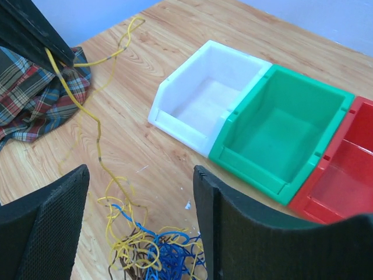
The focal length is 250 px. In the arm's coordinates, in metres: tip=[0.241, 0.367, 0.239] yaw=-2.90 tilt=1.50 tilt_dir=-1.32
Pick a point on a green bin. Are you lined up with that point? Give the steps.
Green bin: pixel (250, 166)
Where the gripper would land if lowered vertically: (162, 249)
Offset right in the image ≈ 0.123 m
Offset up in the image ≈ 0.099 m
Image right, in the arm's axes = (cos(yaw), sin(yaw)) = (cos(-2.90), sin(-2.90)) = (-0.971, -0.239)
Image up, in the arm's axes = (-sin(yaw), cos(yaw)) = (0.239, -0.971)
Move = offset right × image right + offset up × image up = 0.123 × (-0.971, -0.239) + 0.099 × (0.239, -0.971) = (-0.096, -0.126) m
Target = tip + move = (0.241, 0.367) + (-0.096, -0.126) = (0.145, 0.241) m
Length of the move = √((-0.096)² + (-0.126)²) = 0.158 m
Lined up (within 0.02 m)? 0.158 ≥ 0.02, so no
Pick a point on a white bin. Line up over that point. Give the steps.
White bin: pixel (175, 125)
Where the gripper would land if lowered vertically: (162, 249)
Offset right in the image ≈ 0.025 m
Offset up in the image ≈ 0.179 m
Image right, in the arm's axes = (cos(yaw), sin(yaw)) = (cos(-2.90), sin(-2.90)) = (-0.971, -0.239)
Image up, in the arm's axes = (-sin(yaw), cos(yaw)) = (0.239, -0.971)
Move = offset right × image right + offset up × image up = 0.025 × (-0.971, -0.239) + 0.179 × (0.239, -0.971) = (0.019, -0.180) m
Target = tip + move = (0.241, 0.367) + (0.019, -0.180) = (0.260, 0.187) m
Length of the move = √(0.019² + (-0.180)²) = 0.181 m
Already lined up (within 0.02 m)? 0.181 ≥ 0.02, so no
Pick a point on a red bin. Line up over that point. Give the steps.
Red bin: pixel (349, 181)
Where the gripper would land if lowered vertically: (162, 249)
Offset right in the image ≈ 0.271 m
Offset up in the image ≈ 0.091 m
Image right, in the arm's axes = (cos(yaw), sin(yaw)) = (cos(-2.90), sin(-2.90)) = (-0.971, -0.239)
Image up, in the arm's axes = (-sin(yaw), cos(yaw)) = (0.239, -0.971)
Move = offset right × image right + offset up × image up = 0.271 × (-0.971, -0.239) + 0.091 × (0.239, -0.971) = (-0.241, -0.153) m
Target = tip + move = (0.241, 0.367) + (-0.241, -0.153) = (0.000, 0.214) m
Length of the move = √((-0.241)² + (-0.153)²) = 0.285 m
Already lined up (within 0.02 m)? 0.285 ≥ 0.02, so no
